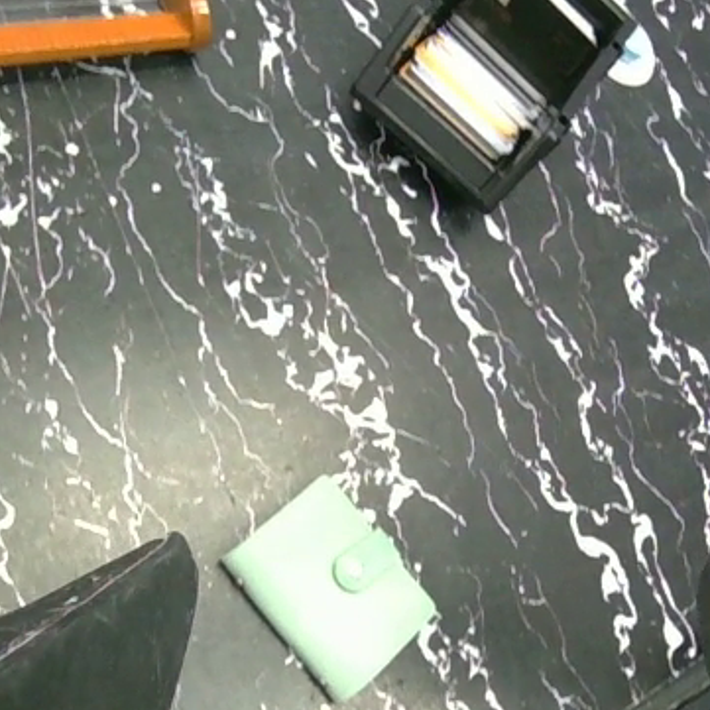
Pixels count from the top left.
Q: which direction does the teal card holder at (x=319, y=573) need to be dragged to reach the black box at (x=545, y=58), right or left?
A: right
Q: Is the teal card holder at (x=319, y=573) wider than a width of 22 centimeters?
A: no
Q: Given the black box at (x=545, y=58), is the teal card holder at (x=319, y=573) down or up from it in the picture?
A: down
